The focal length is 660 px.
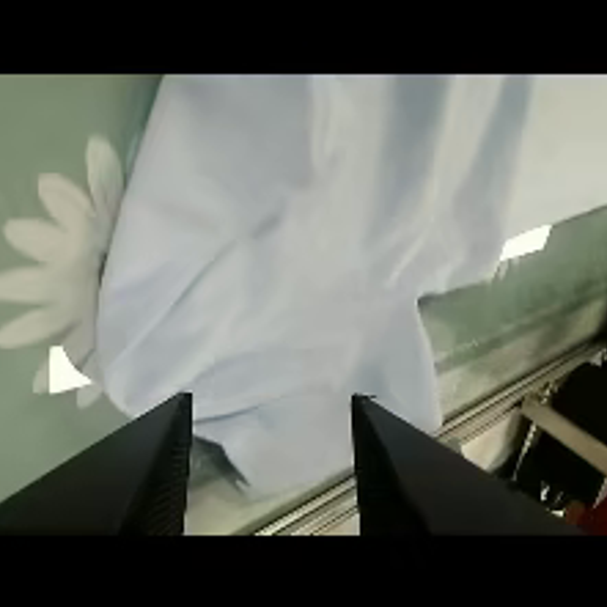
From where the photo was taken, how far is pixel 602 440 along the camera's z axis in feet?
2.079

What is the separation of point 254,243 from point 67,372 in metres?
0.102

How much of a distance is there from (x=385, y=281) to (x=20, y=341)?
224 millimetres

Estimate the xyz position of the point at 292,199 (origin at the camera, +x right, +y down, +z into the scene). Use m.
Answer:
(-0.005, -0.049, 0.314)

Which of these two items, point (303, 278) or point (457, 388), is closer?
point (303, 278)

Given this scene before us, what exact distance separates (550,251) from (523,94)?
168mm

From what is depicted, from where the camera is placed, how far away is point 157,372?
0.942 feet

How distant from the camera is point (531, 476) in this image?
720mm

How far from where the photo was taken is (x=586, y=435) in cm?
62.6

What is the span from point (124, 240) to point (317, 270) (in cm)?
12.1

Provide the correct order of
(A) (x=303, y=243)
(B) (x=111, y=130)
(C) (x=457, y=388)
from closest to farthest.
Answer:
(B) (x=111, y=130), (A) (x=303, y=243), (C) (x=457, y=388)

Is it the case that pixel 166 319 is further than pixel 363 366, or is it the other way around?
pixel 363 366

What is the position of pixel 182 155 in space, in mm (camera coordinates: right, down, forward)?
(-48, -59, 260)

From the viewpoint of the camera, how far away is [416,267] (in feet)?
1.371

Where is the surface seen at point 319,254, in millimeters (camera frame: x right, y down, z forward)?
(8, -26, 343)

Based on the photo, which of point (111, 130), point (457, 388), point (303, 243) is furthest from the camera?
point (457, 388)

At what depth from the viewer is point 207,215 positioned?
279mm

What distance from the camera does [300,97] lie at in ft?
0.974

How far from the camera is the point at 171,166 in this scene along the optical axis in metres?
0.258

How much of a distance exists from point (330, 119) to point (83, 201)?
0.433 feet

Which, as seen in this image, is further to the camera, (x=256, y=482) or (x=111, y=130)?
(x=256, y=482)

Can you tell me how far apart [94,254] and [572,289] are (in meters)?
0.515

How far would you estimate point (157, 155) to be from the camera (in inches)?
9.90
